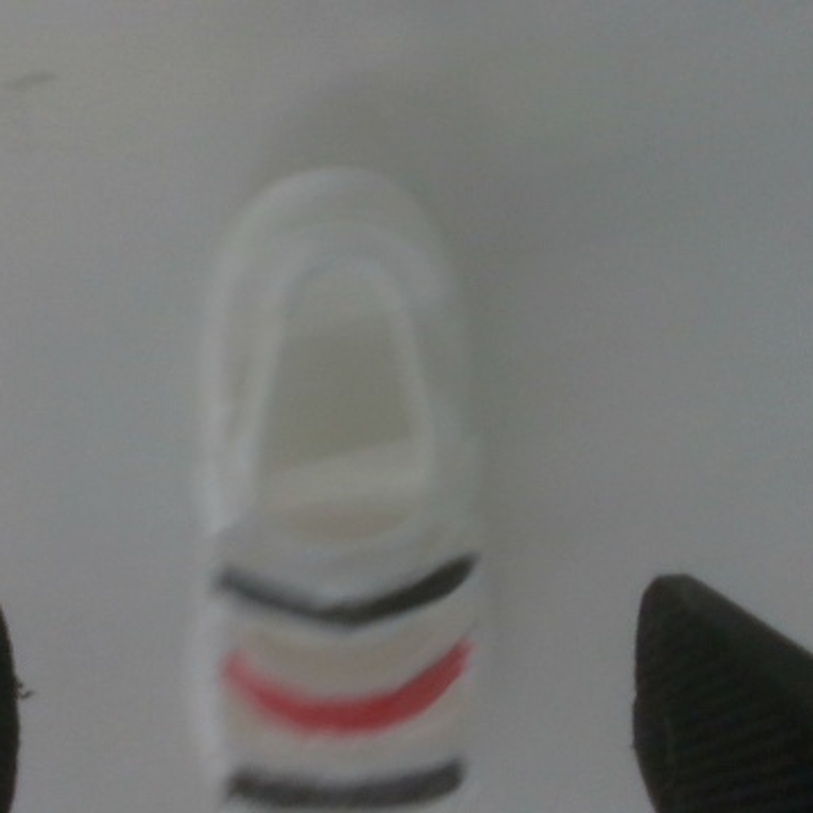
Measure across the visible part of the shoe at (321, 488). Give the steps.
True span ≈ 5.3 cm
Edge pixels: (201, 487), (472, 490)
Apparent span = √((472 − 201)² + (490 − 487)²) = 271 px
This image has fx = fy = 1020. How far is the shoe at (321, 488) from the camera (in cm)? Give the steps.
Distance = focal length × true span / apparent span = 1020 × 5.3 / 271 = 19.9 cm
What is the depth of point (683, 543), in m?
0.20
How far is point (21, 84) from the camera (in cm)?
18.9
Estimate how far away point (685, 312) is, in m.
0.20
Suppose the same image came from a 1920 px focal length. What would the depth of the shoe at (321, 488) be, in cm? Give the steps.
Distance = focal length × true span / apparent span = 1920 × 5.3 / 271 = 37.5 cm
